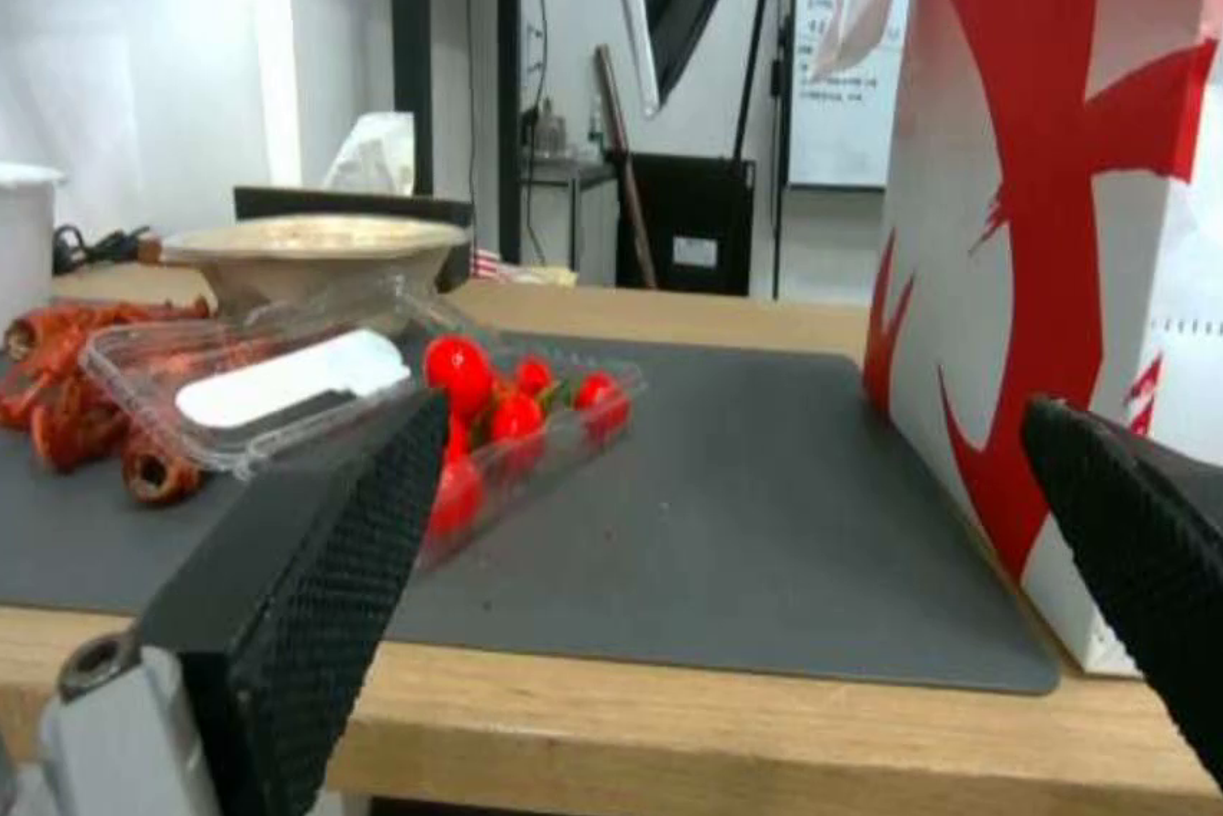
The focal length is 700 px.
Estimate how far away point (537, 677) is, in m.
0.233
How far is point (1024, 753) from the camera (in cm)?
21.1
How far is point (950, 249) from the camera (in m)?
0.339
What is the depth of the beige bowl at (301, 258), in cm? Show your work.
Physical size ≈ 19.6 cm
Edge pixels: (202, 272), (468, 235)
Size in pixels = sqrt((468 - 202)^2 + (272 - 235)^2) = 269 px
Distance from the camera = focal length * physical size / size in pixels = 700 * 19.6 / 269 = 51.0 cm
